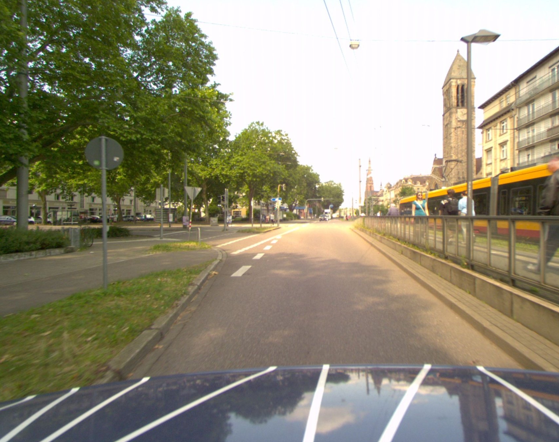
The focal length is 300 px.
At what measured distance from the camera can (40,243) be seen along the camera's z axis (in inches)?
441

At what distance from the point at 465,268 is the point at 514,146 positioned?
1635 inches

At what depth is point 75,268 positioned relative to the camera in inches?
378

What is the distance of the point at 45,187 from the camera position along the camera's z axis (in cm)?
4870

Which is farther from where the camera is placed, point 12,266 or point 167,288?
point 12,266

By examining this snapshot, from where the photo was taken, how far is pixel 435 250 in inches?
255

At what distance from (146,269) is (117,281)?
1400 millimetres

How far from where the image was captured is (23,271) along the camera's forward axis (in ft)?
30.4

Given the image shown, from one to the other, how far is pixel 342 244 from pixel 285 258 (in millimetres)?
4680

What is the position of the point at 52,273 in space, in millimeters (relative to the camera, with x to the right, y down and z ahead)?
(-5728, 1341, 8850)

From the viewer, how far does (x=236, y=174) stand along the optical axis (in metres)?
50.8

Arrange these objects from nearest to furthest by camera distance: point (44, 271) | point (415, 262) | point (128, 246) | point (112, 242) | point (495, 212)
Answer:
point (415, 262)
point (44, 271)
point (495, 212)
point (128, 246)
point (112, 242)

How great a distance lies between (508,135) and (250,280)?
144 feet

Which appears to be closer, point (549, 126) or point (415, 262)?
point (415, 262)

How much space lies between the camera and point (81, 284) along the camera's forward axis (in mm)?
7603

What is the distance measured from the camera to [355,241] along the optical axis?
55.1ft

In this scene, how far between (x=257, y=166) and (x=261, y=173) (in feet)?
6.05

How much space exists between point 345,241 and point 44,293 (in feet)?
42.2

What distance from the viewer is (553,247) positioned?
376 cm

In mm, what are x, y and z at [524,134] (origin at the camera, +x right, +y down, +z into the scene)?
(30551, -10771, 32831)

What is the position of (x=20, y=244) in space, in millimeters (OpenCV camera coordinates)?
(-7742, 701, 10623)

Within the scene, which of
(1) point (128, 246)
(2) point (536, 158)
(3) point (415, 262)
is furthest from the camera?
(2) point (536, 158)

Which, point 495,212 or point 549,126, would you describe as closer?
point 495,212
